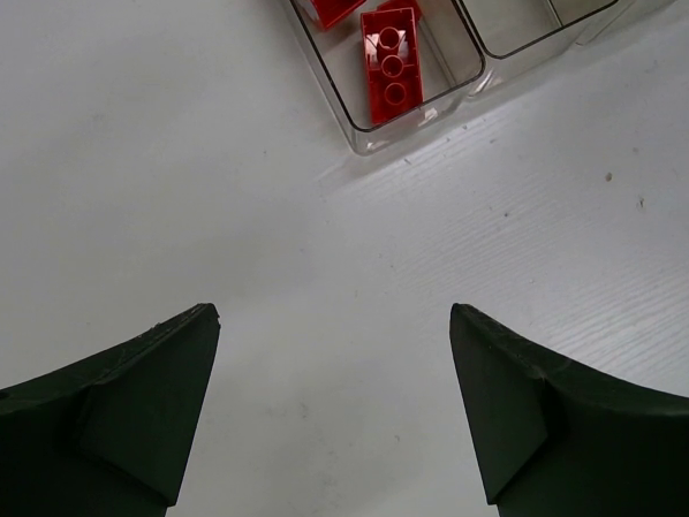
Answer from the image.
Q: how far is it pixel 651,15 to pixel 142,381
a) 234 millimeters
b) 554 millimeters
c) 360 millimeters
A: c
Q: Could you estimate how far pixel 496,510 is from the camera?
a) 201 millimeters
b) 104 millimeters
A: b
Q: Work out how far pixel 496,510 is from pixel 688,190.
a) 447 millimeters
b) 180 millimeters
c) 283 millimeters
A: c
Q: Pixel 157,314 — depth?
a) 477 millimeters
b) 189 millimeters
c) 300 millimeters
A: c
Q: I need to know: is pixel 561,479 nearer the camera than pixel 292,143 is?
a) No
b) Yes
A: b
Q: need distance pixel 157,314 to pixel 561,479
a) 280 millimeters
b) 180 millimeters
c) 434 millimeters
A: a
